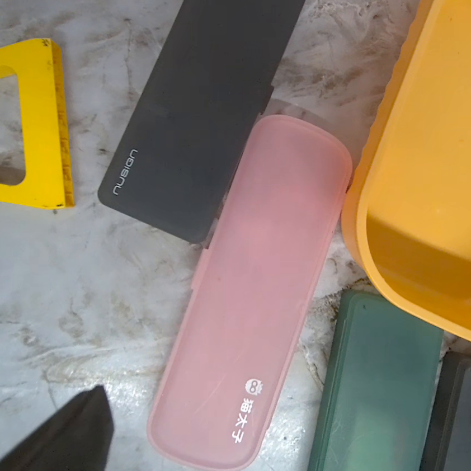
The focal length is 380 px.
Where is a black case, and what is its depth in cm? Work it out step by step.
Location: (206, 94)
Endpoints: (161, 49), (269, 97)
Span in the image = √((269 - 161)² + (97 - 49)²) = 118 px
Real span ≈ 7.0 cm
Depth = focal length × real span / span in the image = 380 × 7.0 / 118 = 22.5 cm
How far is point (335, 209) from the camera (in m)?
0.255
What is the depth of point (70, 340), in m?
0.236
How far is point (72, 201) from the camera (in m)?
0.235
